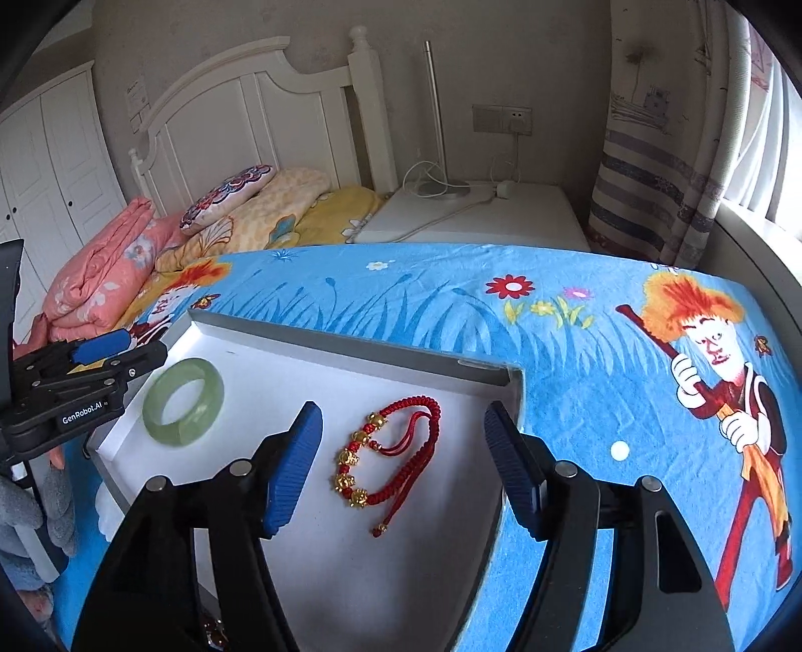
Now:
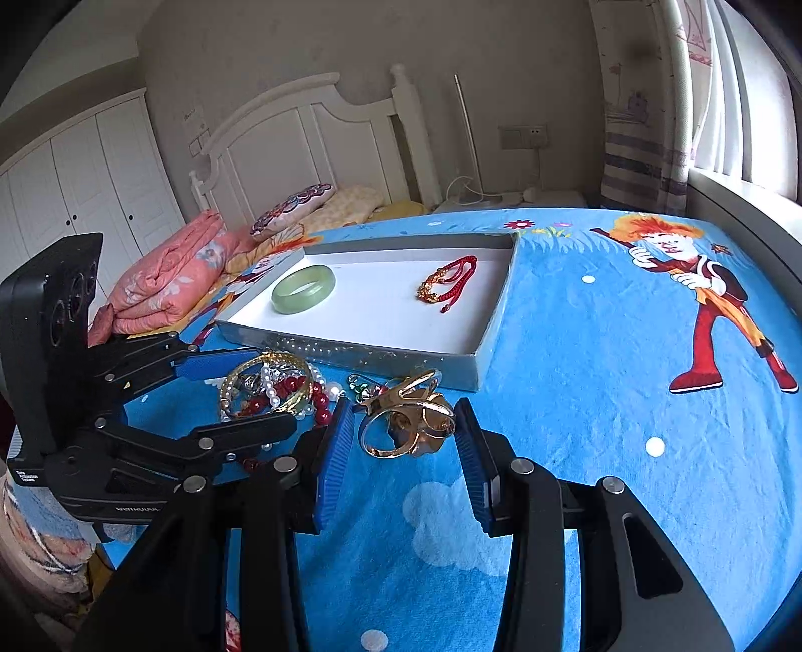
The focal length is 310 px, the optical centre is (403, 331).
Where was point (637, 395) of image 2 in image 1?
out of view
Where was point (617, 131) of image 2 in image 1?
[624, 131]
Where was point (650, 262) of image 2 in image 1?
[698, 393]
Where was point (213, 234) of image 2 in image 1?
[142, 227]
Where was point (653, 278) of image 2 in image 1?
[702, 437]
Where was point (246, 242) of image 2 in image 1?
[178, 234]
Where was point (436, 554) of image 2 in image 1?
out of view
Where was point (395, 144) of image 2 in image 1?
[347, 120]
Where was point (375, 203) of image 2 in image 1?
[319, 190]
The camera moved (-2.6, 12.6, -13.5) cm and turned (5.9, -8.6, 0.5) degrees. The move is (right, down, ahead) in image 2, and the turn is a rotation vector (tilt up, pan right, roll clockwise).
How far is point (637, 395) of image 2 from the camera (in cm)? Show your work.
Match in image 1: out of view, so can't triangulate
Depth by eye ≈ 14.4 cm
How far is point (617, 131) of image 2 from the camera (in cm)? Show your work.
Match in image 1: (624, 131)
Lens distortion: too large to triangulate
Depth by eye ≈ 51.2 cm
